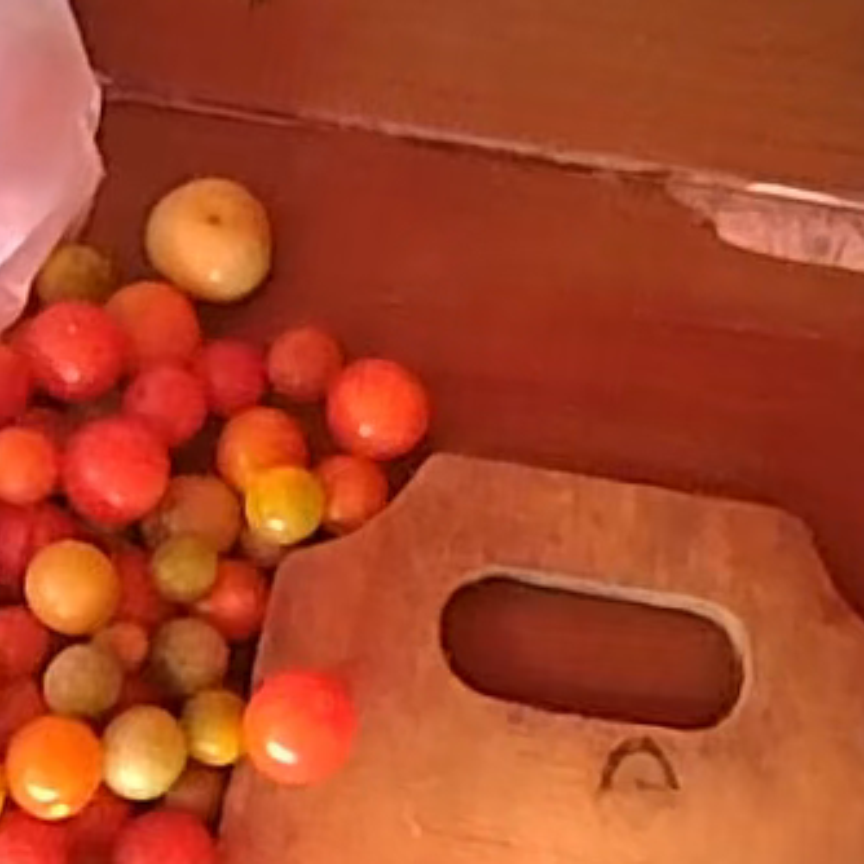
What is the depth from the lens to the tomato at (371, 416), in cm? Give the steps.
Edges: (325, 409), (430, 409)
Real size across the line of sight ≈ 2.3 cm
Size in pixels = 430 − 325 = 105 px
Focal length ≈ 1550 px
Distance from the camera = focal length × real size / size in pixels = 1550 × 2.3 / 105 = 34.0 cm
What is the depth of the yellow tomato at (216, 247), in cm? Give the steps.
Edges: (143, 240), (273, 240)
Real size across the line of sight ≈ 2.9 cm
Size in pixels = 273 − 143 = 130 px
Distance from the camera = focal length × real size / size in pixels = 1550 × 2.9 / 130 = 34.6 cm
